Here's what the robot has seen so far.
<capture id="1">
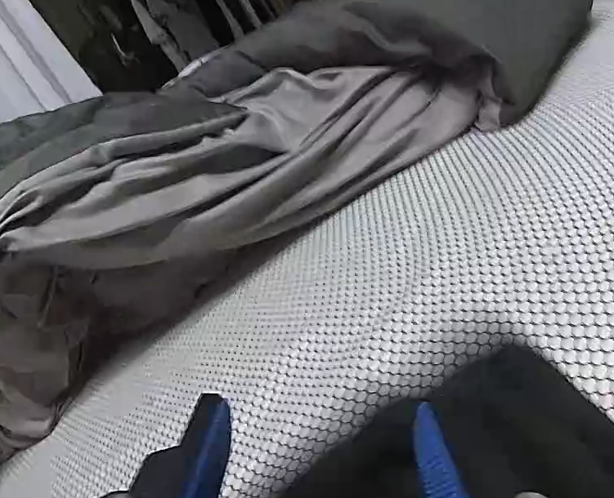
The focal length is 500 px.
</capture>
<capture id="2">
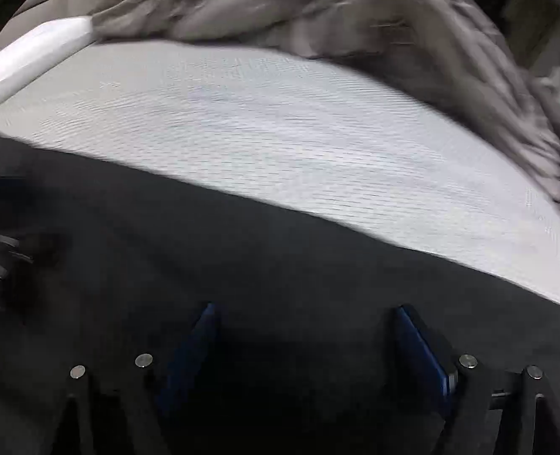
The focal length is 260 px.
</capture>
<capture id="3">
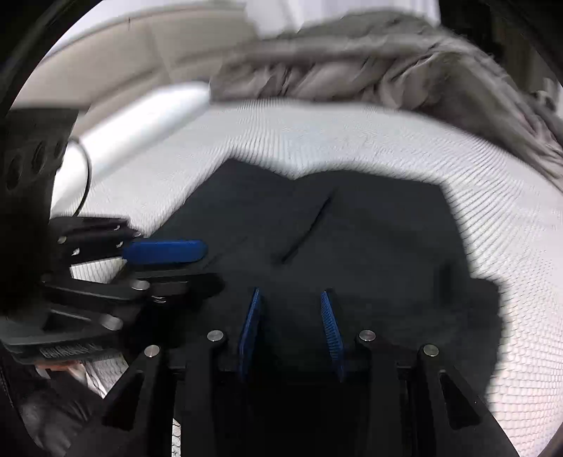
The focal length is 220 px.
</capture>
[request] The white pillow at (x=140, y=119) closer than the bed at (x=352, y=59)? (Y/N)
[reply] N
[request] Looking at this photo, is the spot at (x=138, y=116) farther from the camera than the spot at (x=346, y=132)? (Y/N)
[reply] Y
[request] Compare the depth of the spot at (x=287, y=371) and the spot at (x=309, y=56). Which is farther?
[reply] spot at (x=309, y=56)
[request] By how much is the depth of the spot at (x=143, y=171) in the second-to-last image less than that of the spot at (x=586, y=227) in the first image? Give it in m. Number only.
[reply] 0.156
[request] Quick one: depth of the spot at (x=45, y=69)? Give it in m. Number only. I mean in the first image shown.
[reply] 1.424
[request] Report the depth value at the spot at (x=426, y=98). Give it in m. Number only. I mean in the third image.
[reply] 0.410
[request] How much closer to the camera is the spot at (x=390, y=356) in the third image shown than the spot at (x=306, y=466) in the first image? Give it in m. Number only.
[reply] 0.263
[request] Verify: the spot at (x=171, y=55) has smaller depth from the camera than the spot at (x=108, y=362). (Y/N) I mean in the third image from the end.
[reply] N
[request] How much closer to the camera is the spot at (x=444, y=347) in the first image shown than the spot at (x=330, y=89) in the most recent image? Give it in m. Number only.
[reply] 0.138
